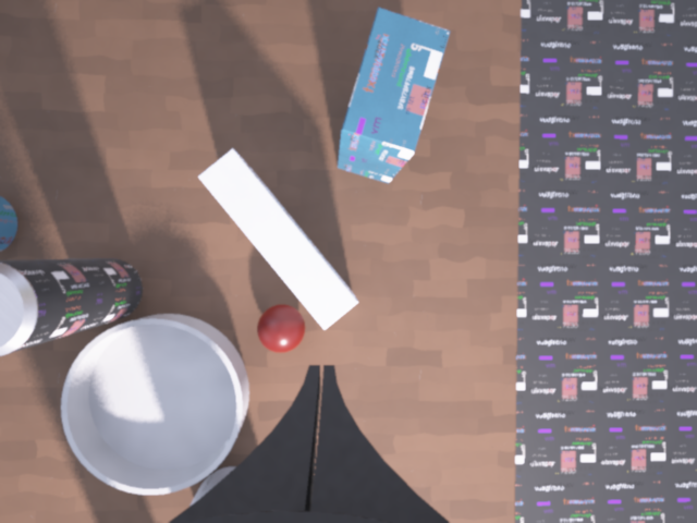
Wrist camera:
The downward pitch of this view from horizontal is 87 deg.
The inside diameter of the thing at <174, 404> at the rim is 133mm.
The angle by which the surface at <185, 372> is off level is 0 deg.
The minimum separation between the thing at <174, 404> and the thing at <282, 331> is 27mm.
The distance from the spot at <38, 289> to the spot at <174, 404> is 167mm.
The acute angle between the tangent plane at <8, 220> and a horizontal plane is 90 deg.
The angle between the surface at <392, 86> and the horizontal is 0 deg.
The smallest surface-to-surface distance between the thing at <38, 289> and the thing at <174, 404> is 6mm.
